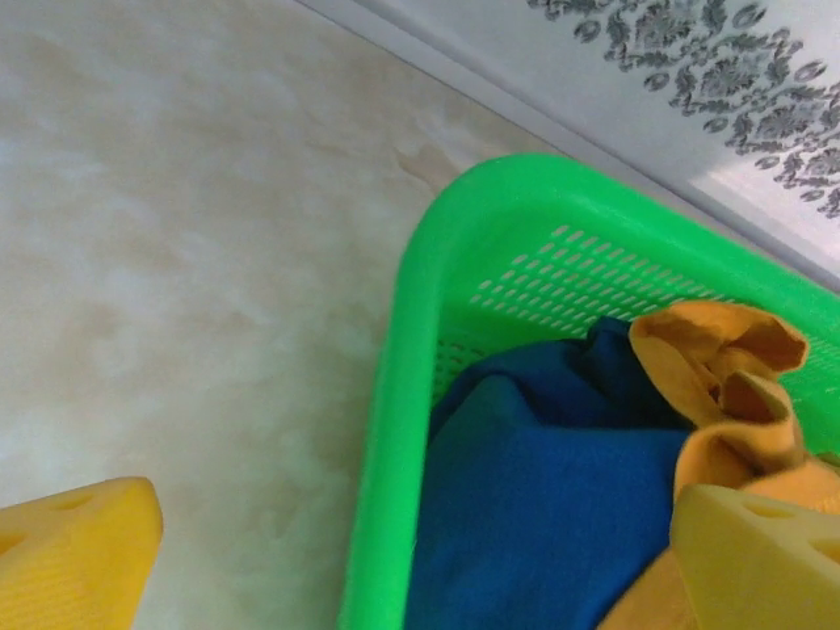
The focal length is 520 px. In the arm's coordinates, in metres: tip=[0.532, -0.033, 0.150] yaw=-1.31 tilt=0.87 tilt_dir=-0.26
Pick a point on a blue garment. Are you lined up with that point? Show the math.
Blue garment: pixel (555, 440)
Where the gripper would land if it went straight down: (245, 480)
Gap right in the picture ≈ 0.088 m
Gap up in the picture ≈ 0.016 m
Picture right, in the arm's axes = (cos(yaw), sin(yaw)) = (cos(-1.31), sin(-1.31)) = (0.258, -0.966)
Picture up, in the arm's axes = (-sin(yaw), cos(yaw)) = (0.966, 0.258)
Move = gap right × picture right + gap up × picture up = 0.088 × (0.258, -0.966) + 0.016 × (0.966, 0.258) = (0.038, -0.081) m
New position = tip + move = (0.532, -0.033) + (0.038, -0.081) = (0.570, -0.114) m
Distance to move = √(0.038² + (-0.081)²) = 0.089 m
Lined up (within 0.02 m)? 0.089 ≥ 0.02, so no
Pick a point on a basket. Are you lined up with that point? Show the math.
Basket: pixel (534, 246)
Where the gripper would land if it went straight down: (245, 480)
Gap right in the picture ≈ 0.088 m
Gap up in the picture ≈ 0.092 m
Picture right, in the arm's axes = (cos(yaw), sin(yaw)) = (cos(-1.31), sin(-1.31)) = (0.258, -0.966)
Picture up, in the arm's axes = (-sin(yaw), cos(yaw)) = (0.966, 0.258)
Move = gap right × picture right + gap up × picture up = 0.088 × (0.258, -0.966) + 0.092 × (0.966, 0.258) = (0.112, -0.061) m
New position = tip + move = (0.532, -0.033) + (0.112, -0.061) = (0.644, -0.094) m
Distance to move = √(0.112² + (-0.061)²) = 0.128 m
Lined up (within 0.02 m)? 0.128 ≥ 0.02, so no
